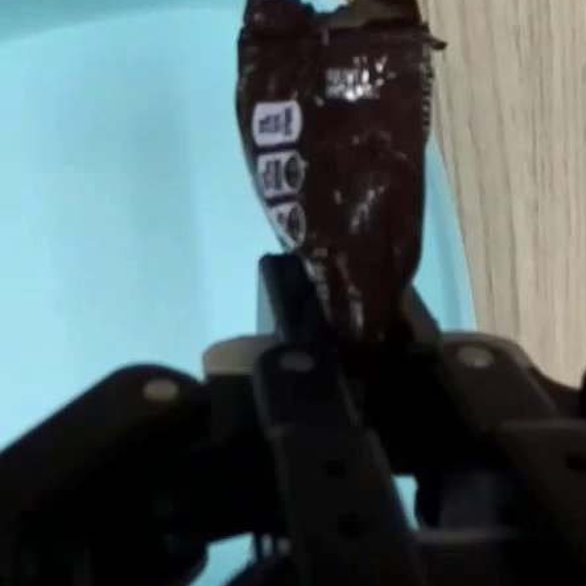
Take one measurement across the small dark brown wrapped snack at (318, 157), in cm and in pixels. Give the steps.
Actual size ≈ 2.6 cm
Edge pixels: (244, 150), (426, 169)
Size in pixels = sqrt((426 - 244)^2 + (169 - 150)^2) = 183 px
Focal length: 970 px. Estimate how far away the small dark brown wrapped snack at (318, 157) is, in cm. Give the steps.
Distance = focal length * actual size / size in pixels = 970 * 2.6 / 183 = 13.8 cm
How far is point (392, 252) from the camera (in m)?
0.136
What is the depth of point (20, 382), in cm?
29.9
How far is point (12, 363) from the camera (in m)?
0.298
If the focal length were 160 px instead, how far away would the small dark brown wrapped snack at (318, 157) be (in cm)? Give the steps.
Distance = focal length * actual size / size in pixels = 160 * 2.6 / 183 = 2.3 cm
